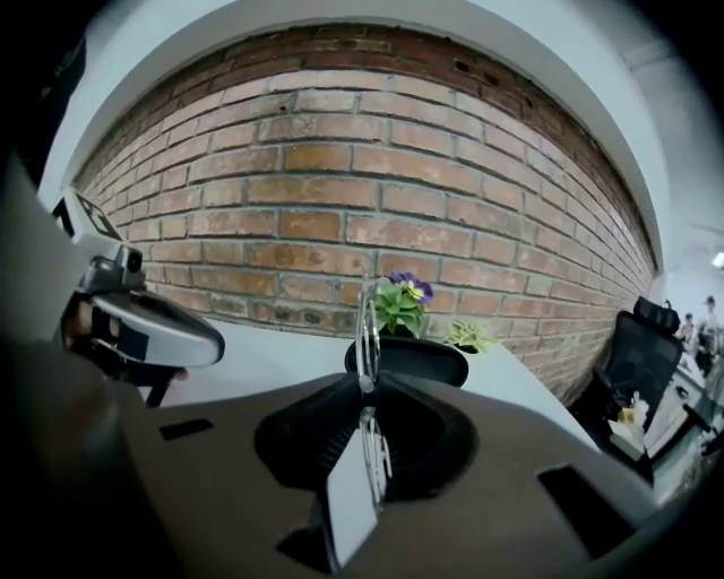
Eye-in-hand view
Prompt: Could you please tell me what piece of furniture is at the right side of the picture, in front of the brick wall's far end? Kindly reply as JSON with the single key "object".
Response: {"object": "office chair"}

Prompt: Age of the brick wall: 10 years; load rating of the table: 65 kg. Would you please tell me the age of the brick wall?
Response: The brick wall is 10 years old.

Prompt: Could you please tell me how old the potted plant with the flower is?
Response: Can't tell from the photo.

Prompt: Report the depth value at the spot at pixel 502,202.
Response: Roughly 26.7 cm.

Prompt: What is the distance between the camera and the point at pixel 415,360?
Response: Roughly 21.3 cm.

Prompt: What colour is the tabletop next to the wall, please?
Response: The tabletop is white.

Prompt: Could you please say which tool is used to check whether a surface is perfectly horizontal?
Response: A spirit level.

